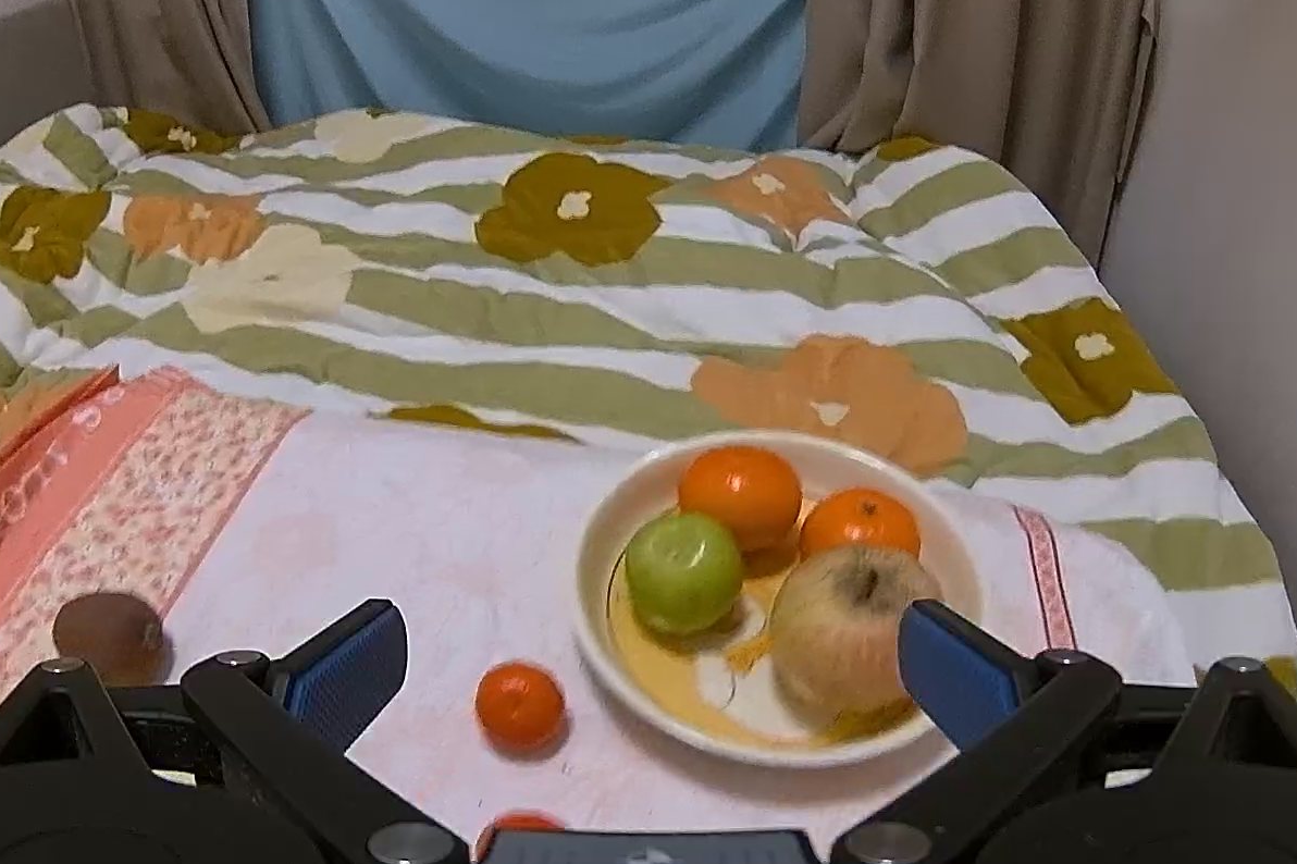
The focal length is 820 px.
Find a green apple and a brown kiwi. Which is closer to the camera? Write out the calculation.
Green apple: at (683, 572), depth ≈ 34.5 cm
Brown kiwi: at (111, 632), depth ≈ 30.9 cm
Comparison: 30.9 < 34.5
Answer: brown kiwi
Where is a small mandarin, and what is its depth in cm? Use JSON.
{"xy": [519, 702], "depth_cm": 31.0}
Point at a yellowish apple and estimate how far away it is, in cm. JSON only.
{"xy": [851, 622], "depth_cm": 30.1}
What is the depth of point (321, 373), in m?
0.86
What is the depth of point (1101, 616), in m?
0.38
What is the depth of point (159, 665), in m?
0.33
